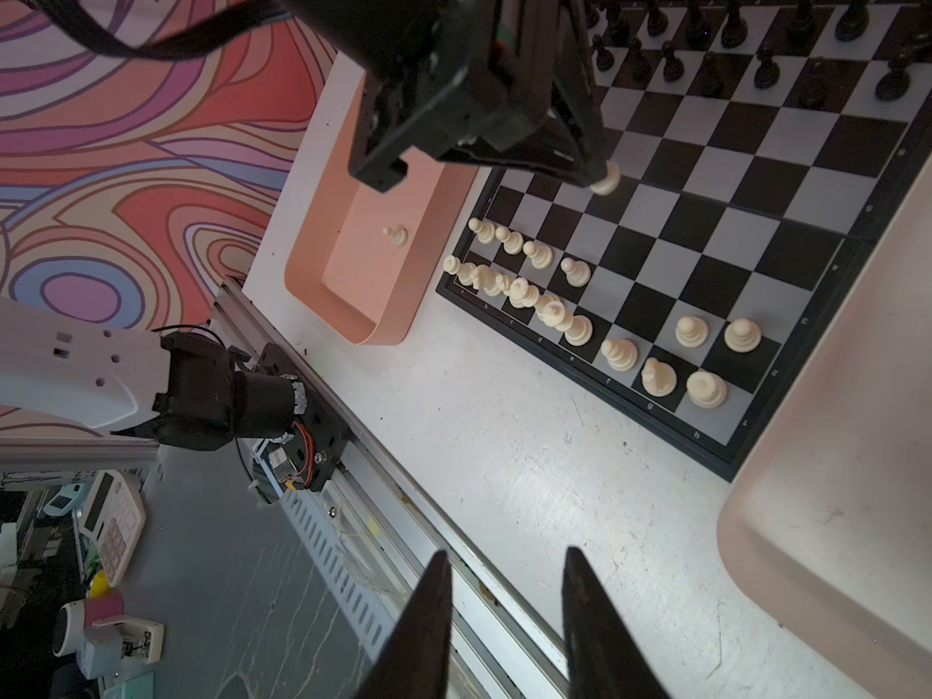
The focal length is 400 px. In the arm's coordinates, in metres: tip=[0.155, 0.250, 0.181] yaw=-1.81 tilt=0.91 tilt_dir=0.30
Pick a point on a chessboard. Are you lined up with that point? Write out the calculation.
Chessboard: at (767, 160)
Going straight down, the gripper lands at: (656, 505)
Offset right in the picture ~ 0.082 m
Offset up in the picture ~ 0.170 m
Picture right, in the arm's axes = (cos(yaw), sin(yaw)) = (cos(-1.81), sin(-1.81)) = (-0.237, -0.972)
Picture up, in the arm's axes = (-sin(yaw), cos(yaw)) = (0.972, -0.237)
Move = offset right * picture right + offset up * picture up = 0.082 * (-0.237, -0.972) + 0.170 * (0.972, -0.237) = (0.146, -0.120) m
Target = tip + move = (0.155, 0.250) + (0.146, -0.120) = (0.301, 0.130) m
Length of the move = sqrt(0.146**2 + (-0.120)**2) = 0.189 m
Lined up (within 0.02 m)? 0.189 >= 0.02, so no
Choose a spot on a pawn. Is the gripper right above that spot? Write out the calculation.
Pawn: at (767, 72)
Going straight down, the gripper lands at: (656, 505)
Offset right in the picture ~ 0.089 m
Offset up in the picture ~ 0.215 m
Picture right, in the arm's axes = (cos(yaw), sin(yaw)) = (cos(-1.81), sin(-1.81)) = (-0.237, -0.972)
Picture up, in the arm's axes = (-sin(yaw), cos(yaw)) = (0.972, -0.237)
Move = offset right * picture right + offset up * picture up = 0.089 * (-0.237, -0.972) + 0.215 * (0.972, -0.237) = (0.188, -0.137) m
Target = tip + move = (0.155, 0.250) + (0.188, -0.137) = (0.343, 0.113) m
Length of the move = sqrt(0.188**2 + (-0.137)**2) = 0.233 m
Lined up (within 0.02 m)? 0.233 >= 0.02, so no
